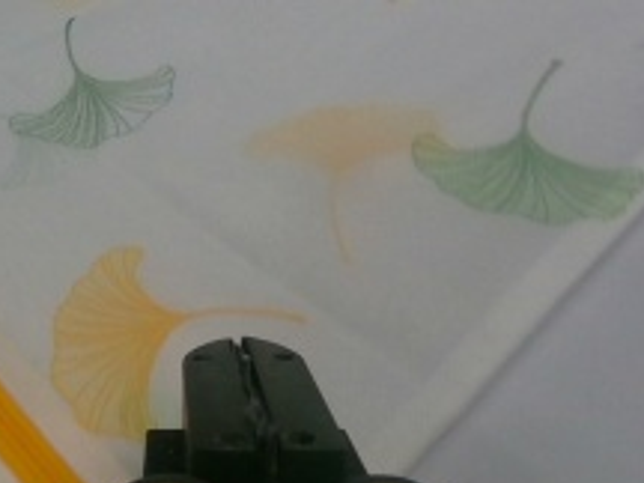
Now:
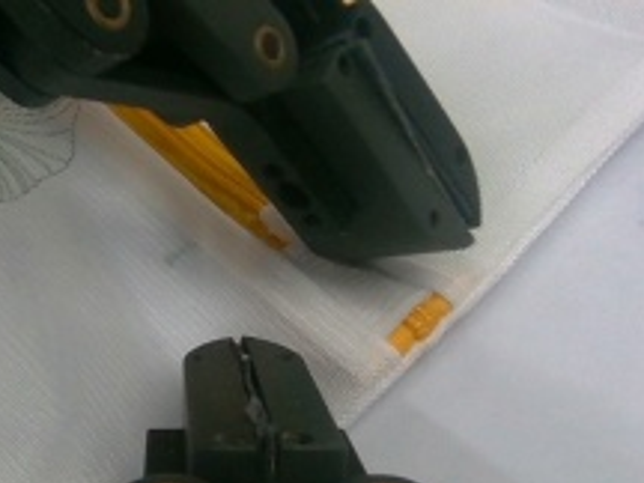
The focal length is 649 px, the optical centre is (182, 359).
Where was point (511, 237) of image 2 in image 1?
out of view
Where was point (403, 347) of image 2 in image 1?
out of view
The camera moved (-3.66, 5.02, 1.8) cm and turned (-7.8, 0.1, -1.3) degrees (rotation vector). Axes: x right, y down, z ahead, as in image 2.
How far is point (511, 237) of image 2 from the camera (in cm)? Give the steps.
In image 1: out of view, so can't triangulate
Estimated depth ≈ 11.6 cm
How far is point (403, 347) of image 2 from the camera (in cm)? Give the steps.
In image 1: out of view, so can't triangulate
Estimated depth ≈ 11.0 cm
